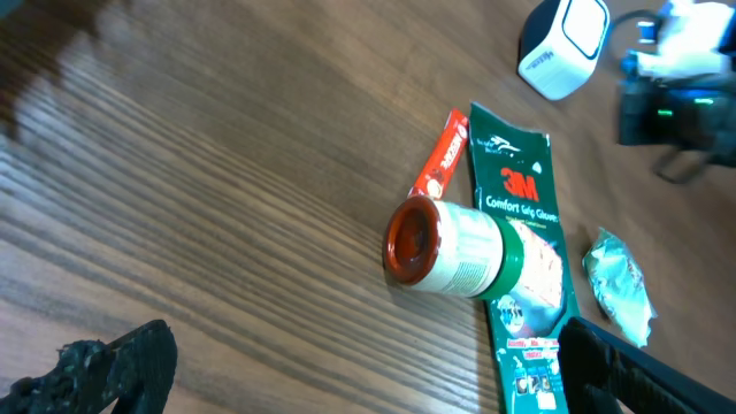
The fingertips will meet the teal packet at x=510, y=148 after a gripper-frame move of 0.150 m to the right, 0.046 m down and 0.315 m forward.
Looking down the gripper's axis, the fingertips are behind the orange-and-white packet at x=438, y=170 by 0.243 m.
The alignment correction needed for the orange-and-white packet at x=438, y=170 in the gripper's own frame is 0.062 m to the right and 0.045 m down.
